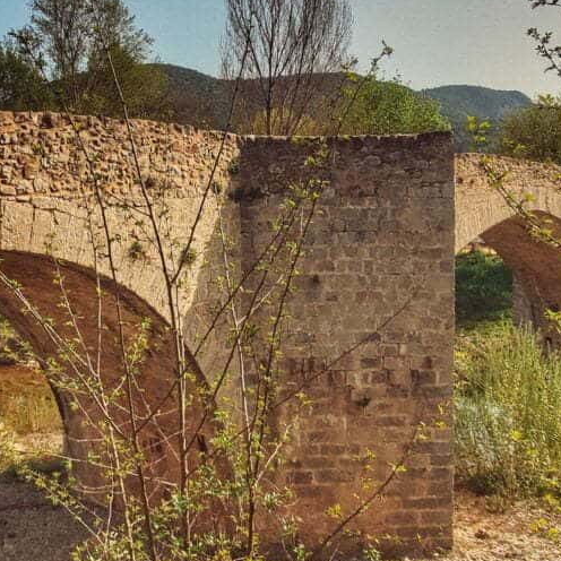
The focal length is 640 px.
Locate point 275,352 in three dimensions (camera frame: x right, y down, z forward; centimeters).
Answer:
(-3, 30, 283)

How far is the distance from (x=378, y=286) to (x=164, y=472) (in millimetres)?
2926

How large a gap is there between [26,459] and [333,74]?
10.3 meters

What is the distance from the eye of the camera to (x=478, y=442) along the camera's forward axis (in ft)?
27.0

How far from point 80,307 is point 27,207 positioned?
1.52 m

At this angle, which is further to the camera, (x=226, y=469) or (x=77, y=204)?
(x=226, y=469)

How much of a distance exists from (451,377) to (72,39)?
13102 mm

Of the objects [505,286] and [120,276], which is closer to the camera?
[120,276]

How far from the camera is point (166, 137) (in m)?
4.85

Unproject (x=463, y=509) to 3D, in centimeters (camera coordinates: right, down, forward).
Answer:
(201, 250, 738)

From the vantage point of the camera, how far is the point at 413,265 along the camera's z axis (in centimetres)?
591

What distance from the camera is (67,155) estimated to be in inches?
164

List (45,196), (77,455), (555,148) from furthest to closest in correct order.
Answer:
(555,148) → (77,455) → (45,196)

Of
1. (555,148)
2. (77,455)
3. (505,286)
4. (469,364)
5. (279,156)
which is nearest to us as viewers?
(279,156)

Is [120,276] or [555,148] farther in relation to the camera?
[555,148]

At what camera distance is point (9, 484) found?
7.83 m

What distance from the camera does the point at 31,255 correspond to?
13.2ft

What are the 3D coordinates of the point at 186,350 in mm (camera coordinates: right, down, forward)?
(-754, 533, 5086)

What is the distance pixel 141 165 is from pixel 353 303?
7.68ft

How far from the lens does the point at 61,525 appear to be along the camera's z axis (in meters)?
6.98

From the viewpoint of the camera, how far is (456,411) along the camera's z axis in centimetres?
903

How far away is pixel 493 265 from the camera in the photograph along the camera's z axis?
2448 centimetres

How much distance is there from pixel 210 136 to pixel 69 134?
4.72 ft
